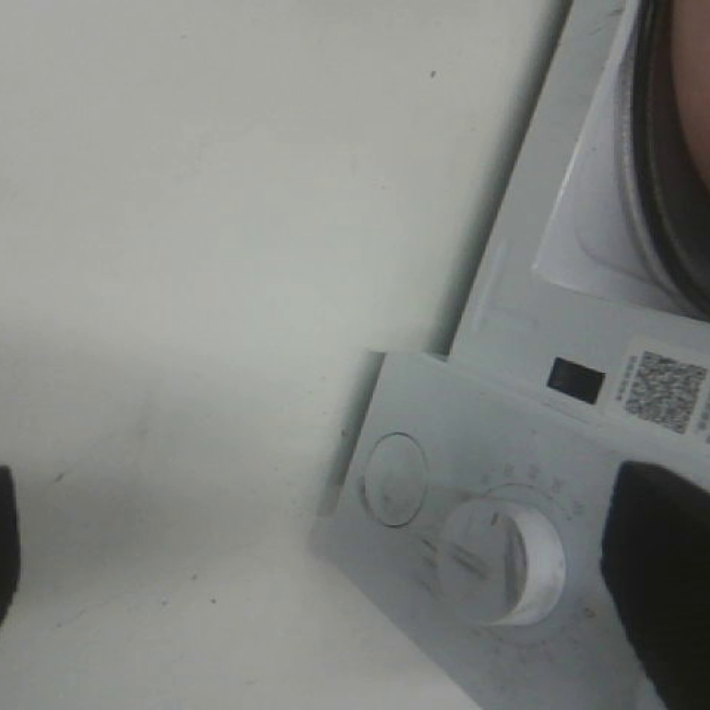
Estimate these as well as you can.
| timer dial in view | Yes |
